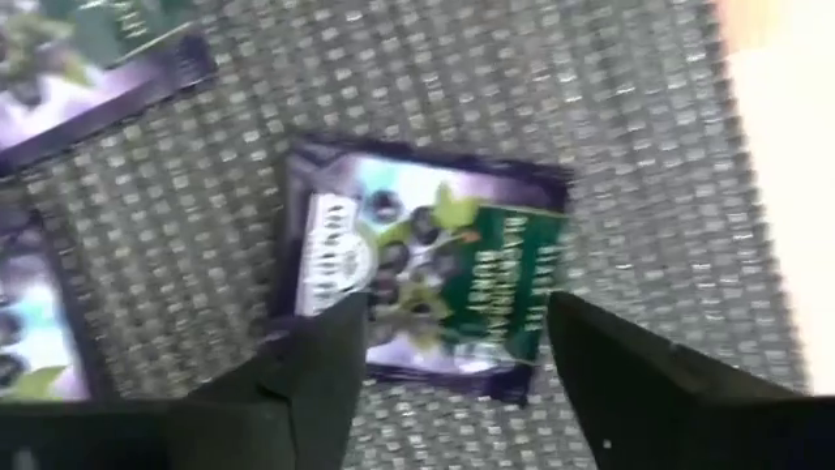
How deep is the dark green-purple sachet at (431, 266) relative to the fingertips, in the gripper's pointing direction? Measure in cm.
around 1.3 cm

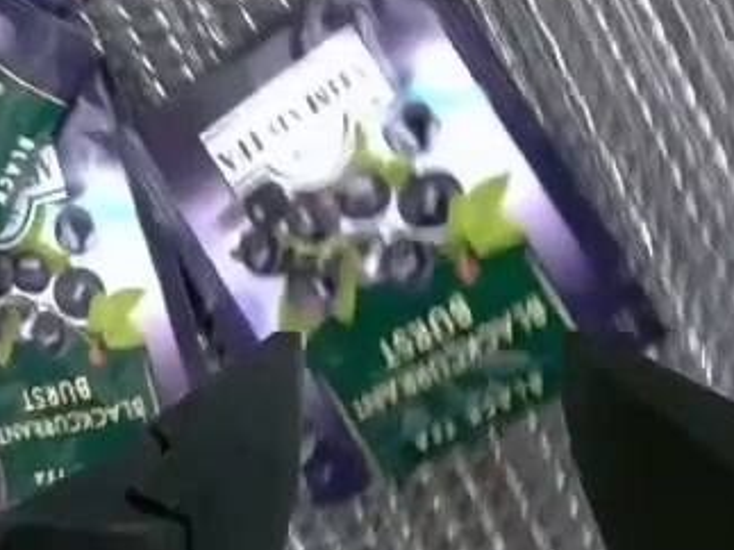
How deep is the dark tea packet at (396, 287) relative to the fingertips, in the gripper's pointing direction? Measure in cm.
around 2.1 cm

